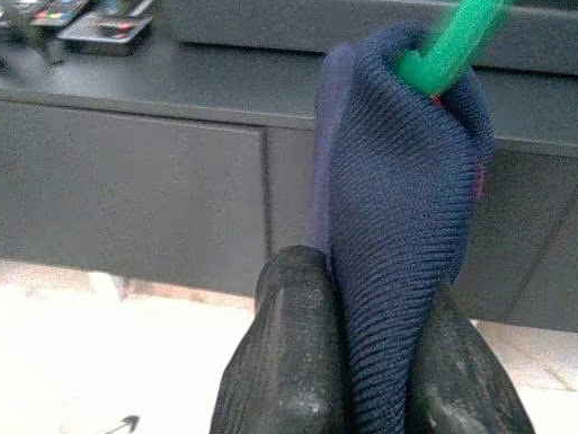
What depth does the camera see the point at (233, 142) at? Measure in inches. about 20.3 in
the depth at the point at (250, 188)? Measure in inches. about 21.9 in
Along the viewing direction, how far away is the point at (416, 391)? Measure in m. about 0.056 m
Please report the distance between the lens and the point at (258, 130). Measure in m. about 0.504 m
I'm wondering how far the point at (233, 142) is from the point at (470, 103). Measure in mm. about 461 mm
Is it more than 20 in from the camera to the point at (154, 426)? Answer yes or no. yes
